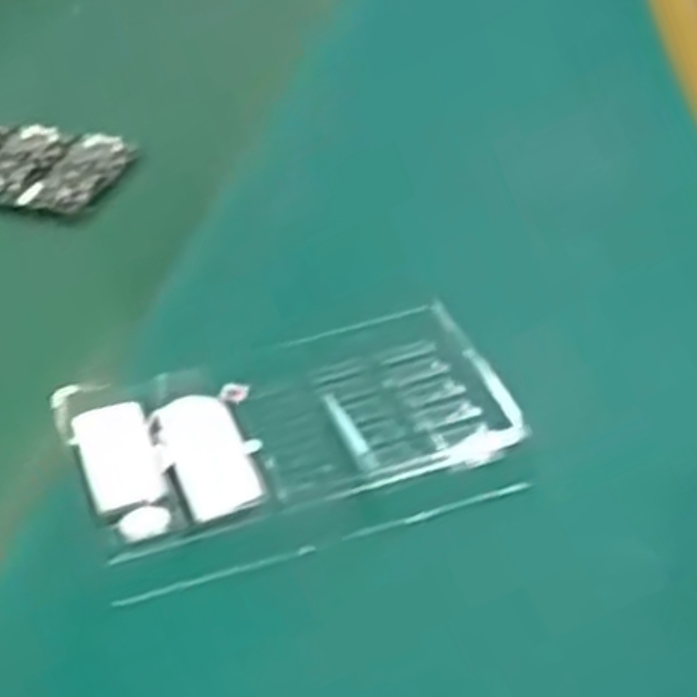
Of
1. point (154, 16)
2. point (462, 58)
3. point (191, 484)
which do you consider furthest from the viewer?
point (154, 16)

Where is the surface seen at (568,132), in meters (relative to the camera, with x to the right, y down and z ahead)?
(0.129, -0.127, 0.659)

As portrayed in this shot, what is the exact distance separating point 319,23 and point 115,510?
0.615m

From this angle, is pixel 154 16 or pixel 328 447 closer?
pixel 328 447

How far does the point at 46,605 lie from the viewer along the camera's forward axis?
20.47 inches

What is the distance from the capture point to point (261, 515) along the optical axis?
1.683ft

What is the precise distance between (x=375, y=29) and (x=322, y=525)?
54.8cm

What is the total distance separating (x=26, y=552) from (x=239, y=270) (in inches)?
10.13

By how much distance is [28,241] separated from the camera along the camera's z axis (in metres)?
0.745

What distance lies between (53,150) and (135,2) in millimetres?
308

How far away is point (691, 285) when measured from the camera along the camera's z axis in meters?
0.593

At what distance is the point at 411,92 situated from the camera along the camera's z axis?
0.768m

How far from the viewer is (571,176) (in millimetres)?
646

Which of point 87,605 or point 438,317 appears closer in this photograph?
point 87,605

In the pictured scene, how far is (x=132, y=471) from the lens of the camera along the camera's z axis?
52.2 centimetres

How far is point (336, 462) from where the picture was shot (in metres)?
0.534

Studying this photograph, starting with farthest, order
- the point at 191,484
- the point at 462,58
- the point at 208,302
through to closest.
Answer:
the point at 462,58
the point at 208,302
the point at 191,484

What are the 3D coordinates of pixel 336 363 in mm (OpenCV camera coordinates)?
(-7, 9, 594)

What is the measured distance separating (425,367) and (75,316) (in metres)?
0.256

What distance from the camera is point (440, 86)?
0.761 meters

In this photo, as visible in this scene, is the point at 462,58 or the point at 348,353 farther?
the point at 462,58

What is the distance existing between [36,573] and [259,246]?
0.931 feet

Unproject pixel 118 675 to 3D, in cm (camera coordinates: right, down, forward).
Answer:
(-11.4, 16.3, 52.6)
